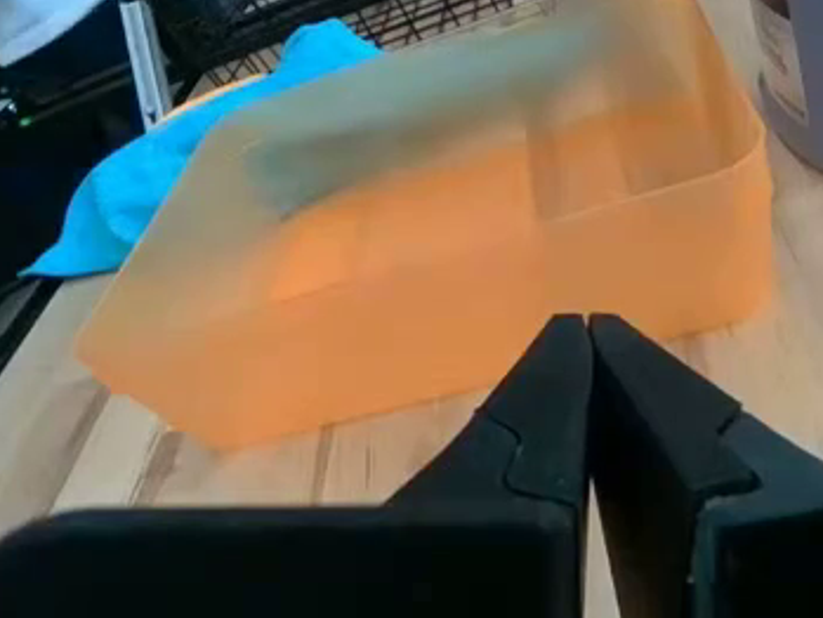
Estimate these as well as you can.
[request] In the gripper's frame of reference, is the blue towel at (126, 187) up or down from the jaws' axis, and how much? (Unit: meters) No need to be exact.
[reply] Down 0.09 meters
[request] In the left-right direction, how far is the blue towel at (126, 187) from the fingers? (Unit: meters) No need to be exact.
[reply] Left 0.25 meters
